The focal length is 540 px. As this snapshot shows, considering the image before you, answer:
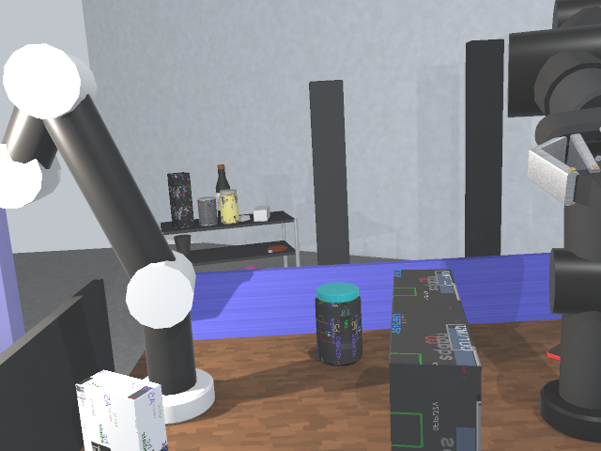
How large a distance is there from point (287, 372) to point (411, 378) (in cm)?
63.9

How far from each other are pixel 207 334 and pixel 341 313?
0.360 meters

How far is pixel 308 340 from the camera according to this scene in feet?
3.508

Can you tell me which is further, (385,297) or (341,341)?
(385,297)

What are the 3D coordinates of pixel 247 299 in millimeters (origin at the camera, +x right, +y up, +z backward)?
(-112, -155, -1138)

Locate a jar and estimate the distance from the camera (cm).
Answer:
(338, 323), 93.0 cm

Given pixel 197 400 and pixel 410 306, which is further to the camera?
pixel 197 400

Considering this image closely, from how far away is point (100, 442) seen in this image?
1.870ft

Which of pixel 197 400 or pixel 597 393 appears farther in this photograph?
pixel 197 400

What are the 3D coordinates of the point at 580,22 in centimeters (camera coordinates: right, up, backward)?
(32.0, 23.2, -61.7)

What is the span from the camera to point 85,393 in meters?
0.567

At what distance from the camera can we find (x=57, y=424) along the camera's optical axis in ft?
2.805

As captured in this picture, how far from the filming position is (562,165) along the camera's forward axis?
1.295ft

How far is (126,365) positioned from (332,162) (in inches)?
54.76

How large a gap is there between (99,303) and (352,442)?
0.587 meters

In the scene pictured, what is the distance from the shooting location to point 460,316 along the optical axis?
1.292 feet

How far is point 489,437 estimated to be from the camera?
719 millimetres

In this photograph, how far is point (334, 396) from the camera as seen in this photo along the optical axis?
0.849 m
